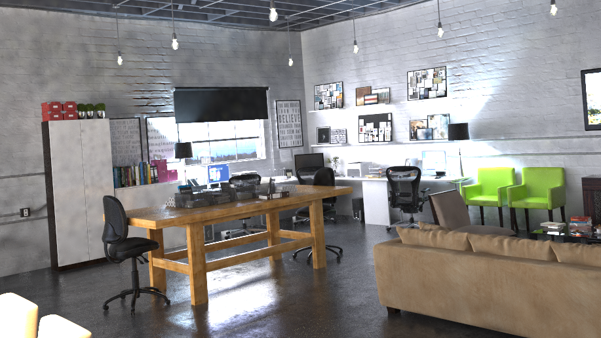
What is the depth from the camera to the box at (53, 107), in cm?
803.0
